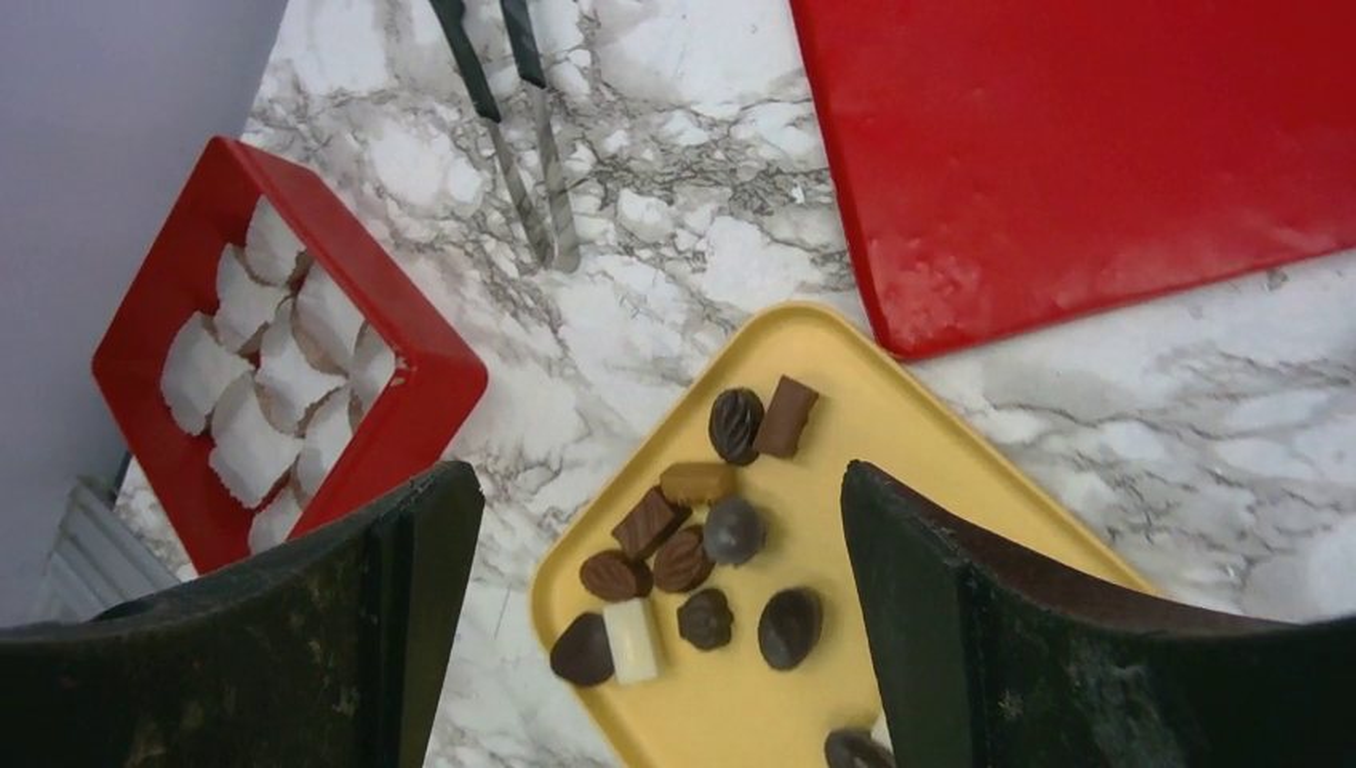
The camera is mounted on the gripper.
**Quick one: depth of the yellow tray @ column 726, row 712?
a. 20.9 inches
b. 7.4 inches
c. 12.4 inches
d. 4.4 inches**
c. 12.4 inches

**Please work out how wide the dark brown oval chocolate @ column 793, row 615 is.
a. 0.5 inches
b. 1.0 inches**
b. 1.0 inches

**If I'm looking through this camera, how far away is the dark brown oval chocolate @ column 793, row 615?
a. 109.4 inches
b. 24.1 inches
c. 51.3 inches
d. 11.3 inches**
d. 11.3 inches

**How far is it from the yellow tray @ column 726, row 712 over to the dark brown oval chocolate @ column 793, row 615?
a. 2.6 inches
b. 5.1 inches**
a. 2.6 inches

